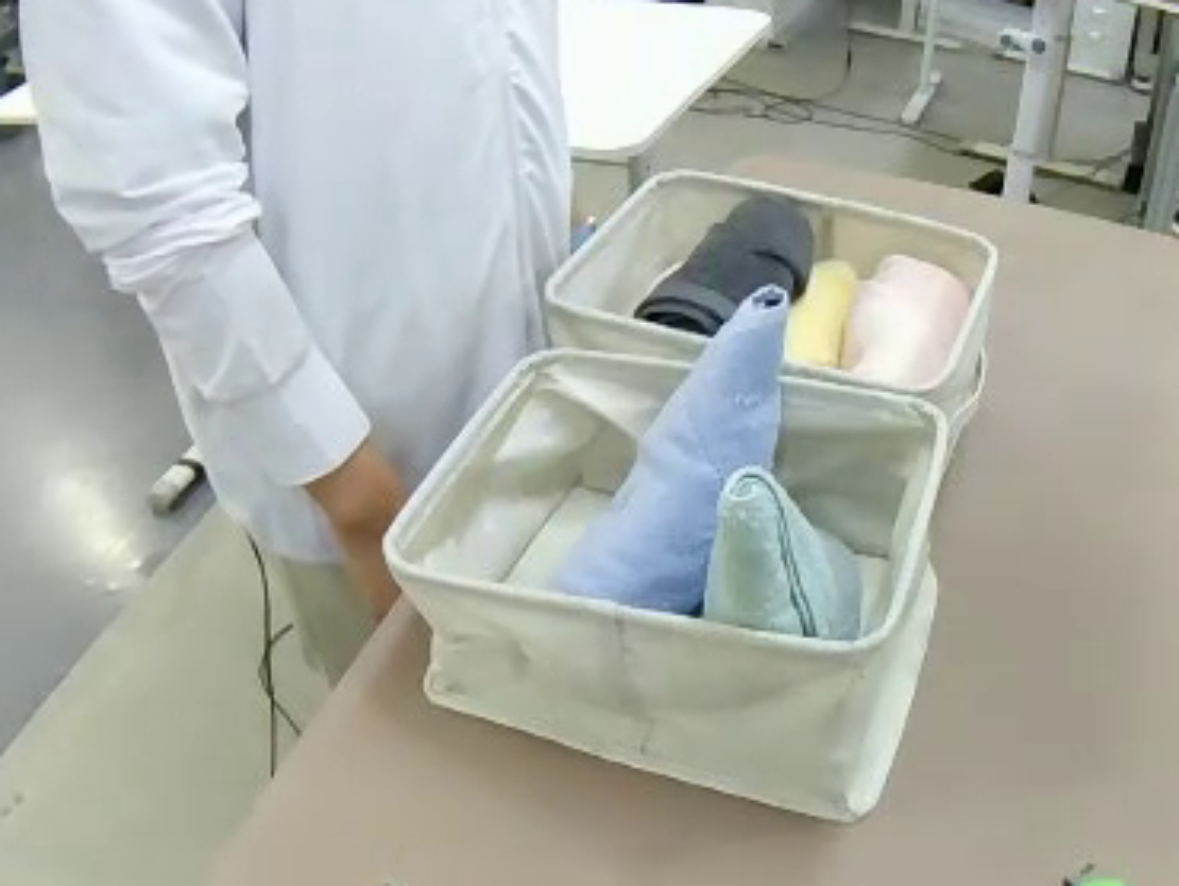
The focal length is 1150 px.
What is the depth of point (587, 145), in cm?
126.2
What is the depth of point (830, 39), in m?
4.170
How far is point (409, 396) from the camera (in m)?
0.812
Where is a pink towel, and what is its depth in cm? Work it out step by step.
Pixel: (909, 317)
Edges: (852, 306), (958, 341)
Size in the image = √((958 - 852)² + (341 - 306)²) = 112 px
Actual size ≈ 8.2 cm
Depth = focal length · actual size / size in the image = 1150 · 8.2 / 112 = 84.2 cm
